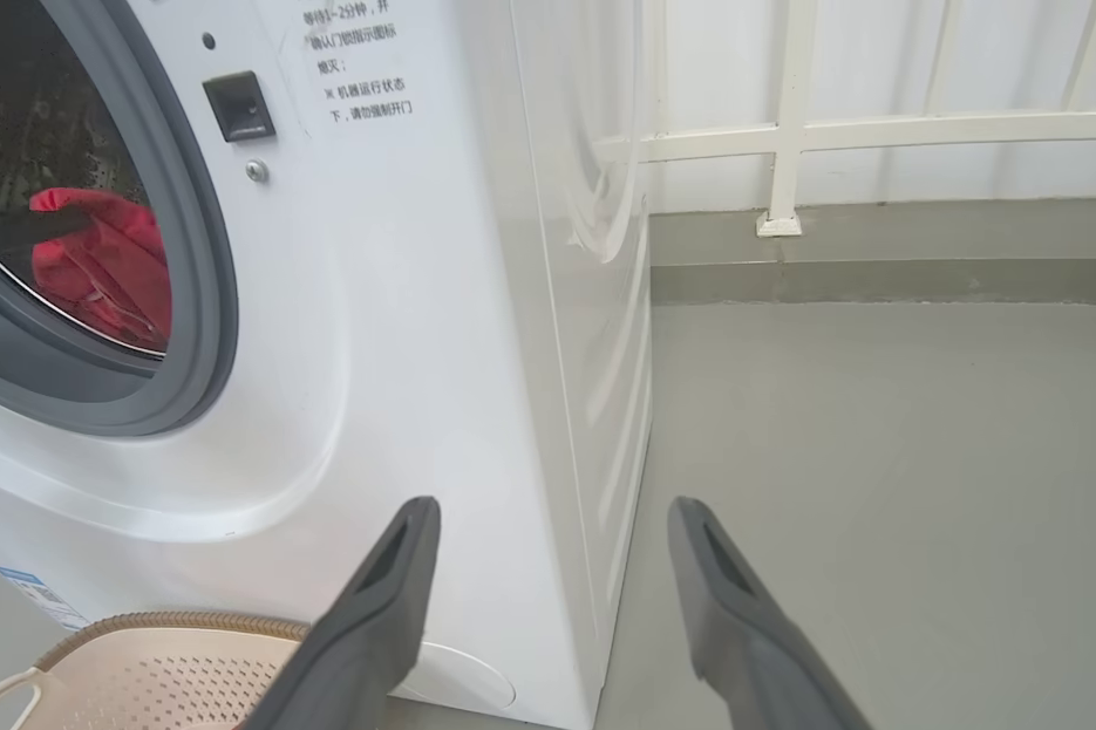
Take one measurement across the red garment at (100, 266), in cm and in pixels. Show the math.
Real size: about 9.1 cm
Opposite edges: (97, 191), (103, 332)
Size in pixels = sqrt((103 - 97)^2 + (332 - 191)^2) = 141 px
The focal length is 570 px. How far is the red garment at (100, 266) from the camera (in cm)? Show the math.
Depth = focal length * real size / size in pixels = 570 * 9.1 / 141 = 36.8 cm
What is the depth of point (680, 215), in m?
1.002
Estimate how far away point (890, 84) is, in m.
0.797
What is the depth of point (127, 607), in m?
0.484
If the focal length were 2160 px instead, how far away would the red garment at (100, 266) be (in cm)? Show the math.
Depth = focal length * real size / size in pixels = 2160 * 9.1 / 141 = 139.4 cm
